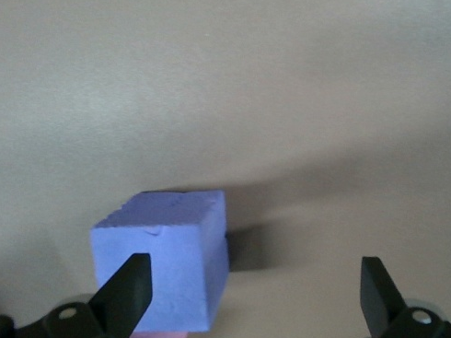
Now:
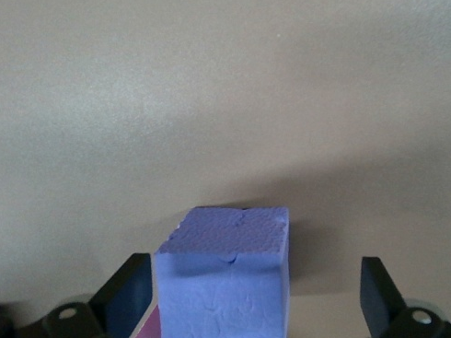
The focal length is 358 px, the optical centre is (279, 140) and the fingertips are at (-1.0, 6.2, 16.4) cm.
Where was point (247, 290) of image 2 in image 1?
[172, 258]
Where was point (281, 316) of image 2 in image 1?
[204, 281]
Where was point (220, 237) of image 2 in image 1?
[153, 214]
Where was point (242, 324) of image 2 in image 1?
[170, 290]
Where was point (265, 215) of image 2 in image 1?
[199, 197]
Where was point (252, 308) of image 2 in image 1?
[178, 275]
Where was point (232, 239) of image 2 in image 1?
[162, 216]
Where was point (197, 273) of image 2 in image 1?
[127, 244]
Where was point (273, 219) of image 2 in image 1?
[205, 200]
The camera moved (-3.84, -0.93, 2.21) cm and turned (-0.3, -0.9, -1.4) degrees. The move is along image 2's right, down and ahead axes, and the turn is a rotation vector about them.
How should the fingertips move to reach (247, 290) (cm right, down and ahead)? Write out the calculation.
Match in image 1: (172, 258)
Lens distortion: small
Corrected for the turn = (172, 258) rotated by (0.3, 0.9, 1.4) degrees = (175, 253)
Shift in x = 175 - 247 = -72 px
Pixels from centre = 175 - 279 = -104 px
Depth = (focal length * move right - pixels from centre * move ahead) / shift = (358 * (-3.84) - (-104) * 2.21) / (-72) = (-1374.72 - (-229.84)) / (-72) = -1144.88 / (-72) = 15.9 cm
Right of the camera = (x - centre x) * depth / focal length = (247 - 279) * 15.9 / 358 = -1.4 cm
Down from the camera = (y - centre y) * depth / focal length = (290 - 140) * 15.9 / 358 = 6.7 cm
From the fingertips = (right, down, depth) - fingertips = (-1.4, 6.7, 15.9) - (-1.0, 6.2, 16.4) = (-0.4, 0.5, -0.5) cm
If I closed now, would that point be between the fingertips? yes
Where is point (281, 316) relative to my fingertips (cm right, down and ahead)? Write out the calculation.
Match in image 1: (204, 281)
Lens distortion: small
Corrected for the turn = (204, 281) rotated by (0.3, 0.9, 1.4) degrees = (207, 277)
Shift in x = 207 - 281 = -74 px
Pixels from centre = 207 - 279 = -72 px
Depth = (focal length * move right - pixels from centre * move ahead) / shift = (358 * (-3.84) - (-72) * 2.21) / (-74) = (-1374.72 - (-159.12)) / (-74) = -1215.6 / (-74) = 16.4 cm
Right of the camera = (x - centre x) * depth / focal length = (281 - 279) * 16.4 / 358 = 0.1 cm
Down from the camera = (y - centre y) * depth / focal length = (316 - 140) * 16.4 / 358 = 8.1 cm
From the fingertips = (right, down, depth) - fingertips = (0.1, 8.1, 16.4) - (-1.0, 6.2, 16.4) = (1.1, 1.9, 0.0) cm
If I closed now, would that point be between the fingertips? no
